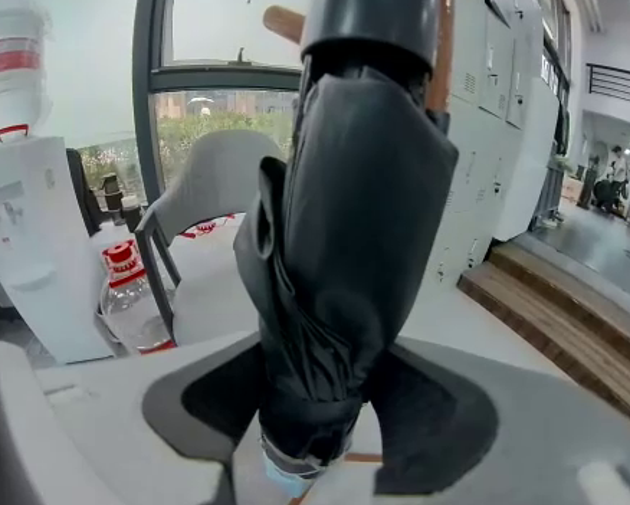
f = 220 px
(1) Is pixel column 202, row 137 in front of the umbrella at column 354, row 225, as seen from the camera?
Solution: no
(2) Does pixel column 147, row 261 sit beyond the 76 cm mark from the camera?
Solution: no
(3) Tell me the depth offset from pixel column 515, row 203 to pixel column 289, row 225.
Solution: about -95.7 cm
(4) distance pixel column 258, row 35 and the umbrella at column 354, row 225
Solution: about 128.7 cm
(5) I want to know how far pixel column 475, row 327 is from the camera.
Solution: about 93.7 cm
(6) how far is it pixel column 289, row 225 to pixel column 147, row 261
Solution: about 43.6 cm
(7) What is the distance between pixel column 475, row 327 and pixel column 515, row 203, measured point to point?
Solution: about 78.8 cm
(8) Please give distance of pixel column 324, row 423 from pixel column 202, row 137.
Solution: about 71.3 cm
